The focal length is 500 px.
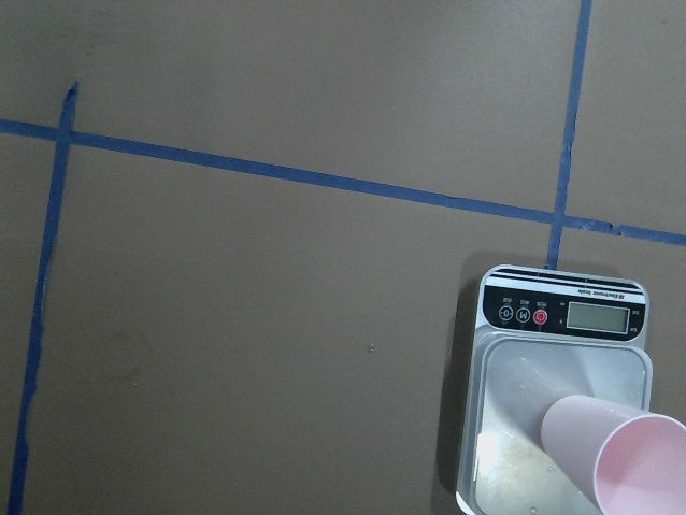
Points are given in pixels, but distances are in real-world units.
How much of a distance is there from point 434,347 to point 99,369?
0.267 metres

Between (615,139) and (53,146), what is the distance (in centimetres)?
45.8

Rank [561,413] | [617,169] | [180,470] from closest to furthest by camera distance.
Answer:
[561,413] → [180,470] → [617,169]

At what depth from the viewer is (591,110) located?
428mm

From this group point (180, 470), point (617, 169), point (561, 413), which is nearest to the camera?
point (561, 413)

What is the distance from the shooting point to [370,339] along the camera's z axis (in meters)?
0.411

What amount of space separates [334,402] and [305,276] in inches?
4.16

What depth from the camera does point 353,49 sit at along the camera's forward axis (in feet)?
1.323

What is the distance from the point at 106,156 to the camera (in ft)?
1.256

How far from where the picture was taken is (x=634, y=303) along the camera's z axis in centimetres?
41.7

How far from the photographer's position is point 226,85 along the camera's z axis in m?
0.392

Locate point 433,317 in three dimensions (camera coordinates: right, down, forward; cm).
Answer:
(7.6, 5.0, 41.7)

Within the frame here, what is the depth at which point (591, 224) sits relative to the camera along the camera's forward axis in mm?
432

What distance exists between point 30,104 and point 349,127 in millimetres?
243

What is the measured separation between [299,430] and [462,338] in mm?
155

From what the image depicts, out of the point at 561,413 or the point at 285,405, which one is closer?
the point at 561,413

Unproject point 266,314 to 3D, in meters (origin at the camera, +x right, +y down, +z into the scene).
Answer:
(-0.061, 0.046, 0.400)

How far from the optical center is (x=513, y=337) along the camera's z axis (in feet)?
1.281

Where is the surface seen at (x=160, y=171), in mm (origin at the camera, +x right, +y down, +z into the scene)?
(-141, -67, 388)

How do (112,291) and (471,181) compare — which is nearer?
(112,291)

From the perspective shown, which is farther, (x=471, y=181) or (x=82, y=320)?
(x=471, y=181)

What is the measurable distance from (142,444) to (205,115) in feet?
0.860

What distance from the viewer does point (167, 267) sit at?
0.390m
